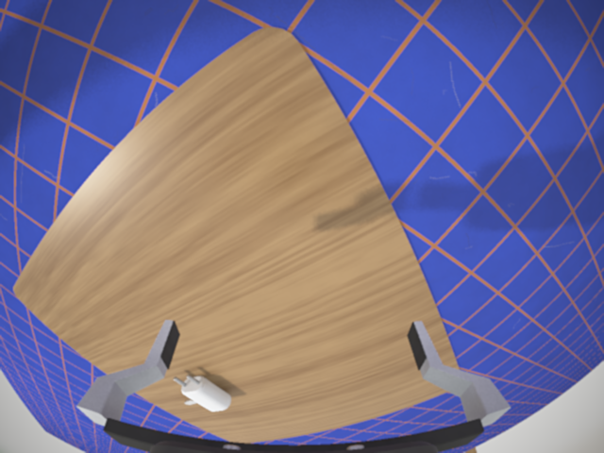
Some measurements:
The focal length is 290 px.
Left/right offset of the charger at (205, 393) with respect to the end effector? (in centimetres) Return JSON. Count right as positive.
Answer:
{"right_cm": -9}
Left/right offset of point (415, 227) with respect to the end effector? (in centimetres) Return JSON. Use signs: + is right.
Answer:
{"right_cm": 7}
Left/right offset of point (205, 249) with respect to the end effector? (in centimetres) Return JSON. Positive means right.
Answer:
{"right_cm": -5}
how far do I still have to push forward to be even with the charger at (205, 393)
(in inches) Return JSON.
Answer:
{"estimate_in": 2}
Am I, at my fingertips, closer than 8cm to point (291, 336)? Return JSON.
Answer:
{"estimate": false}
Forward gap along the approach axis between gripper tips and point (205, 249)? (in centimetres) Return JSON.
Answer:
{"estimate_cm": 6}
